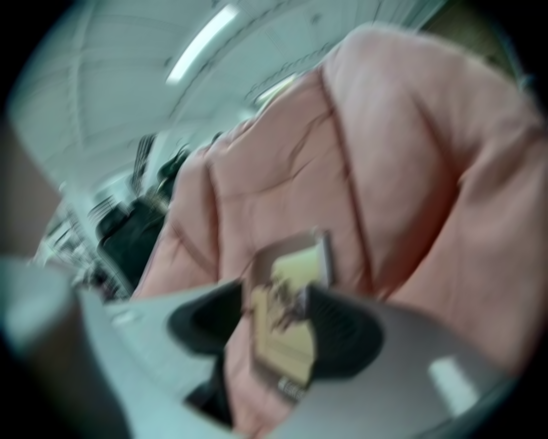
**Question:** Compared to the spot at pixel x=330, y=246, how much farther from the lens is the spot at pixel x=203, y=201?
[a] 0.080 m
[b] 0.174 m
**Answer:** b

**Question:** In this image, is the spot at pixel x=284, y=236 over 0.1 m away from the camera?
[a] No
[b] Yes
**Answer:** b

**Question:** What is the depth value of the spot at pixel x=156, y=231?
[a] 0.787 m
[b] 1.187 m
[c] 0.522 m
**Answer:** a

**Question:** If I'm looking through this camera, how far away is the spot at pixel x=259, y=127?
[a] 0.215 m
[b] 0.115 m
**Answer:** a

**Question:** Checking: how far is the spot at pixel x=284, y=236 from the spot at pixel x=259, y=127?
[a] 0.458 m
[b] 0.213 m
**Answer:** b

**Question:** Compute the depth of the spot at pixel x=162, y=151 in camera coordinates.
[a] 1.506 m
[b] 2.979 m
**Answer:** b

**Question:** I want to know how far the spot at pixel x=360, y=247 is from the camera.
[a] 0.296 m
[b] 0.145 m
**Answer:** b

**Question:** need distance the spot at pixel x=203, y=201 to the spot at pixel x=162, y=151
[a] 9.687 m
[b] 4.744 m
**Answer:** b

